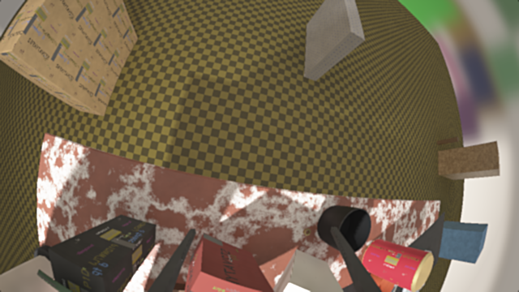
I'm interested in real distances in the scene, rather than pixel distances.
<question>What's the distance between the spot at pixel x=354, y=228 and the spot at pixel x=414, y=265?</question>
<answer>118mm</answer>
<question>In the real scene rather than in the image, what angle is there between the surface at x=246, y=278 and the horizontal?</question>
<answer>90°</answer>
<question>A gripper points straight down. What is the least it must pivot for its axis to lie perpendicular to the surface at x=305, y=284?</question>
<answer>90°</answer>
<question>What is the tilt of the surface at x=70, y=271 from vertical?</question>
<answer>90°</answer>
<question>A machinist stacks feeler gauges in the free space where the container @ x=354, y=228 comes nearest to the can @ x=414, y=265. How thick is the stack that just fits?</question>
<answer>71mm</answer>
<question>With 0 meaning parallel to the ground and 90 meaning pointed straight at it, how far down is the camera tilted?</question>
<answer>73°</answer>
